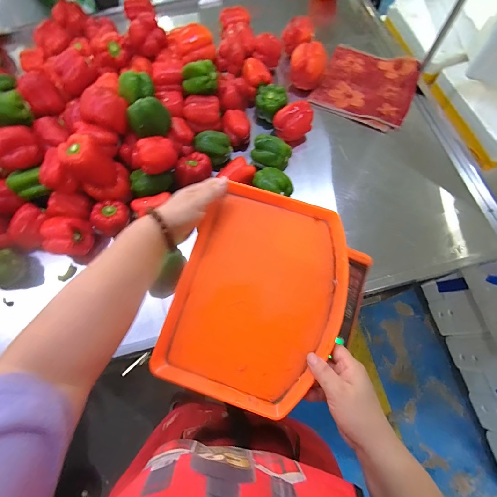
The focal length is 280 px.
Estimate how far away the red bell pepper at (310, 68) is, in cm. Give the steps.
Edge pixels: (308, 42), (308, 91)
True size ≈ 13.5 cm
Size in the image = 91 − 42 = 49 px
Distance from the camera = focal length × true size / size in the image = 280 × 13.5 / 49 = 77.1 cm
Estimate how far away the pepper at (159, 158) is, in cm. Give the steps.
Edge pixels: (134, 156), (178, 156)
True size ≈ 9.5 cm
Size in the image = 178 − 134 = 44 px
Distance from the camera = focal length × true size / size in the image = 280 × 9.5 / 44 = 60.5 cm
